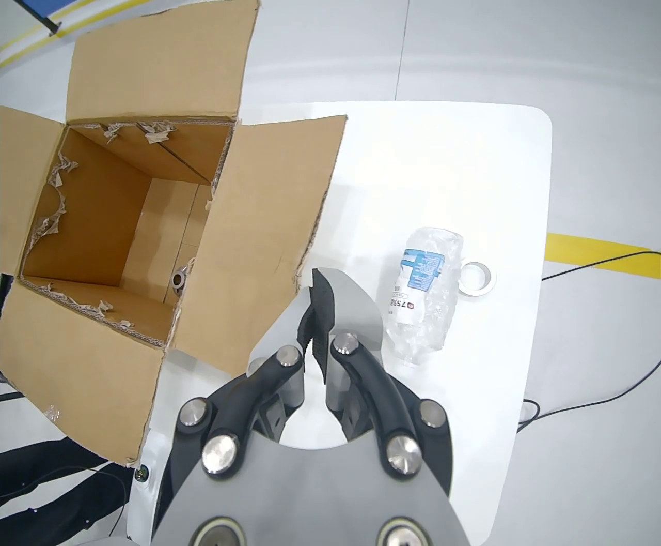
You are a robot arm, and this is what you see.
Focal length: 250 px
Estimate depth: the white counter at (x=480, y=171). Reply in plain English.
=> The camera sees the white counter at (x=480, y=171) at a depth of 335 mm.
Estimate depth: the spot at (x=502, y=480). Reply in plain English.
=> The camera sees the spot at (x=502, y=480) at a depth of 282 mm.
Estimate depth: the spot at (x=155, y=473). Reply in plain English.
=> The camera sees the spot at (x=155, y=473) at a depth of 645 mm.
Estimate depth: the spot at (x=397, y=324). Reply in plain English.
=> The camera sees the spot at (x=397, y=324) at a depth of 293 mm.
